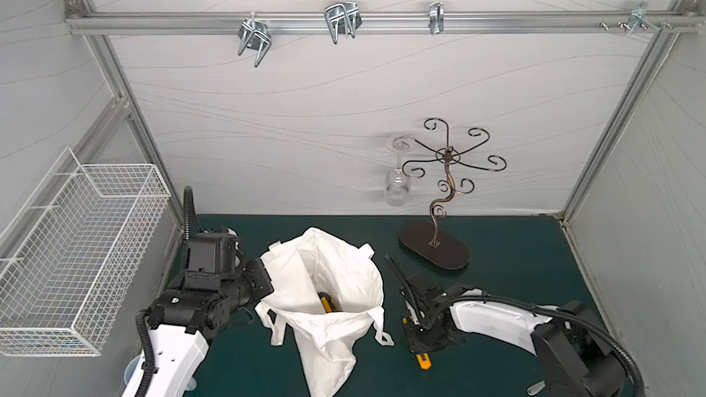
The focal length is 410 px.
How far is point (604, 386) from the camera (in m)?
0.507
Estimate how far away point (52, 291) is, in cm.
68.4
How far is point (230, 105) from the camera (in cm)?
99.5
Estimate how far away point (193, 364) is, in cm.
49.7
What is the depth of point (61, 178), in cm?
74.9
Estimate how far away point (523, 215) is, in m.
1.275
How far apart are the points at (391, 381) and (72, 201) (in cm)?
73.0
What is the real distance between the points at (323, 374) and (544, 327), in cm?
49.0
